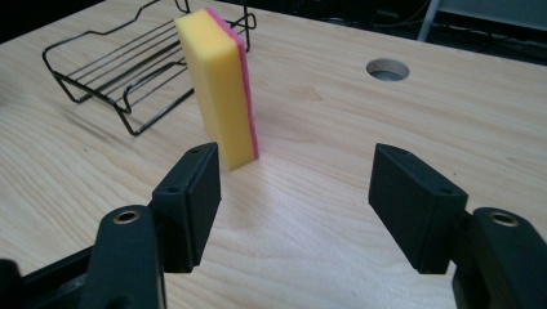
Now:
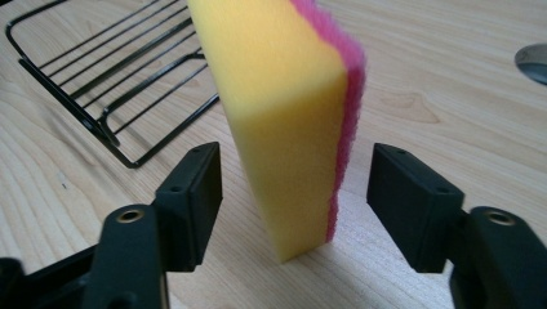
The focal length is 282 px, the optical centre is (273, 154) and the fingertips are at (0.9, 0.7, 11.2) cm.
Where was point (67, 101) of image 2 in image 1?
[91, 94]
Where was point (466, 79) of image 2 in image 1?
[339, 77]
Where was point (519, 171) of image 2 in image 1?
[361, 120]
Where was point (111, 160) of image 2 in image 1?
[117, 133]
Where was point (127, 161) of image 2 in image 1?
[130, 130]
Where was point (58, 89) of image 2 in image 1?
[84, 87]
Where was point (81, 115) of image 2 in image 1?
[105, 97]
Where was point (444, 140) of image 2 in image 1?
[323, 108]
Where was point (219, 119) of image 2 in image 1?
[191, 107]
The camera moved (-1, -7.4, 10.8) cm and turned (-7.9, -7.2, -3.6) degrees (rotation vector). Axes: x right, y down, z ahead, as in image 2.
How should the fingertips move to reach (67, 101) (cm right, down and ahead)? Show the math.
In image 1: (91, 94)
Lens distortion: small
With the camera's turn undone = (91, 94) rotated by (7.9, 7.2, 3.6) degrees = (137, 47)
Shift in x = 137 - 67 = 70 px
Pixels from centre = 137 - 273 = -136 px
Depth = (focal length · move right - pixels from centre · move ahead) / shift = (282 · (-1) - (-136) · 10.8) / 70 = (-282 - (-1468.8)) / 70 = 1186.8 / 70 = 17.0 cm
Right of the camera = (x - centre x) · depth / focal length = (67 - 273) · 17.0 / 282 = -12.4 cm
Down from the camera = (y - centre y) · depth / focal length = (101 - 154) · 17.0 / 282 = -3.2 cm
Offset = (right, down, depth) - fingertips = (-12.4, -3.2, 17.0) - (0.9, 0.7, 11.2) = (-13.3, -3.9, 5.8) cm
Is that point where the fingertips would close? no
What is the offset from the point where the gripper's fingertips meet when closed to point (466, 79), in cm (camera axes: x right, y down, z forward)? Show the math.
In image 1: (339, 77)
Lens distortion: small
With the camera's turn undone = (339, 77) rotated by (7.9, 7.2, 3.6) degrees = (389, 35)
Shift in x = 389 - 466 = -77 px
Pixels from centre = 389 - 273 = 116 px
Depth = (focal length · move right - pixels from centre · move ahead) / shift = (282 · (-1) - 116 · 10.8) / (-77) = (-282 - 1252.8) / (-77) = -1534.8 / (-77) = 19.9 cm
Right of the camera ≈ 13.8 cm
Down from the camera ≈ -5.4 cm
Offset = (right, down, depth) - fingertips = (13.8, -5.4, 19.9) - (0.9, 0.7, 11.2) = (12.9, -6.1, 8.7) cm
Is that point where the fingertips would close? no
